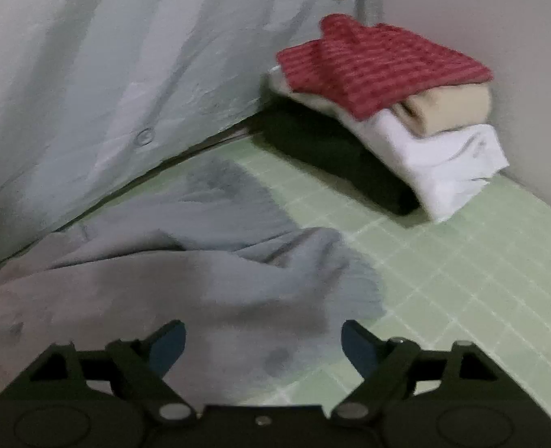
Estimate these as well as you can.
So how far away from us is the surface at 356,139 in this picture? Reply in plain English.
=> Somewhere near 35.2 cm.
Looking at this photo, is the surface at 21,257 or the surface at 506,292 farther from where the picture was taken? Reply in plain English.
=> That would be the surface at 21,257.
If I drew a straight line from the surface at 295,3 to the surface at 459,67, how long would it be? Reply in plain English.
=> Around 27.4 cm.
depth of the surface at 365,62
Reply in plain English.
=> About 30.1 cm.
please estimate depth for the surface at 459,67
Reply in plain English.
=> 29.2 cm or so.
How far back from the lens is the surface at 295,3? Reply in plain English.
=> Approximately 39.7 cm.
From the viewpoint of this shot, is the surface at 139,172 under 30 cm away? Return a boolean.
=> false
